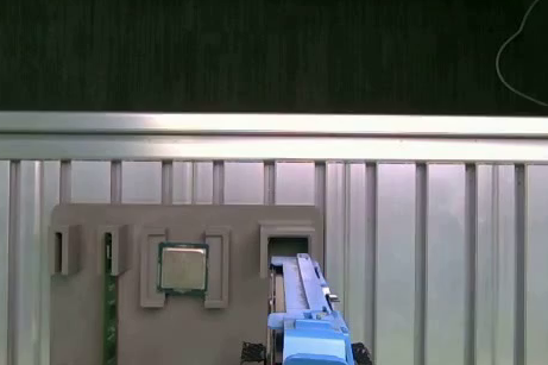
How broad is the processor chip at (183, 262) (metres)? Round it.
0.04 m
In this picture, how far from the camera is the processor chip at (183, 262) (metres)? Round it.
0.34 m
